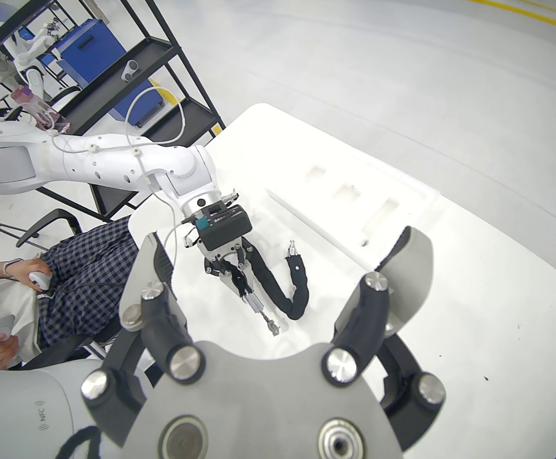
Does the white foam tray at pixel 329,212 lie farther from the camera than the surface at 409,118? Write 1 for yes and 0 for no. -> 0
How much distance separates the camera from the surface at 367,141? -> 1154 mm
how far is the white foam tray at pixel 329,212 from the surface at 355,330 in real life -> 389 mm
